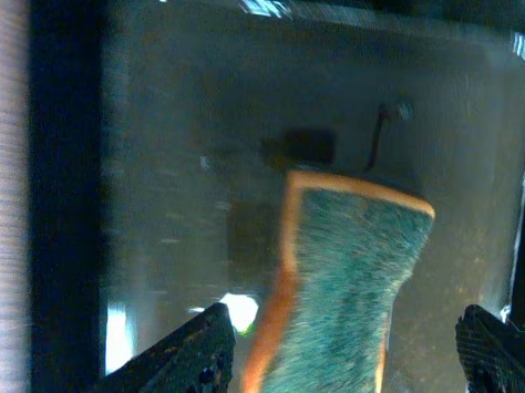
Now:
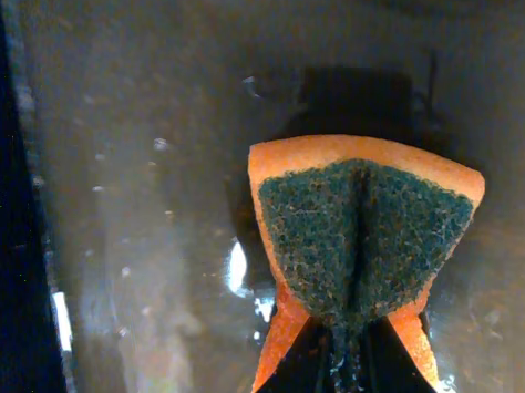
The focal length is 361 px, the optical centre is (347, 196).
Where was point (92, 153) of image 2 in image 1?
[157, 213]
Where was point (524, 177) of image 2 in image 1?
[455, 238]
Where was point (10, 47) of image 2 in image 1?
[109, 137]
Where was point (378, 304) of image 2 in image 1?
moved
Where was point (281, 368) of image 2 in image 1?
on the gripper
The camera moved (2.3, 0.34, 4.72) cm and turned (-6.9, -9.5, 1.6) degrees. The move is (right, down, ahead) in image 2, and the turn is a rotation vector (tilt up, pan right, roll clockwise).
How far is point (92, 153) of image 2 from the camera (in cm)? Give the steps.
Same point in image 1: (157, 213)
Lens distortion: small
Without the rotation = (157, 213) rotated by (6.9, 9.5, -1.6) degrees = (228, 174)
Disparity in x = 228 − 92 = 136 px
Pixels from centre = 228 − 347 = -119 px
Depth = (focal length × move right − pixels from centre × move ahead) / disparity = (361 × 2.3 − (-119) × 4.72) / 136 = (830.3 − (-561.68)) / 136 = 1391.98 / 136 = 10.2 cm
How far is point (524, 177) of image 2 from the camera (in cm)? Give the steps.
Same point in image 1: (455, 238)
Lens distortion: small
Without the rotation = (455, 238) rotated by (6.9, 9.5, -1.6) degrees = (524, 192)
Disparity in y = 192 − 177 = 15 px
Pixels from centre = 192 − 196 = -4 px
Depth = (focal length × move down − pixels from centre × move ahead) / disparity = (361 × 0.34 − (-4) × 4.72) / 15 = (122.74 − (-18.88)) / 15 = 141.62 / 15 = 9.4 cm
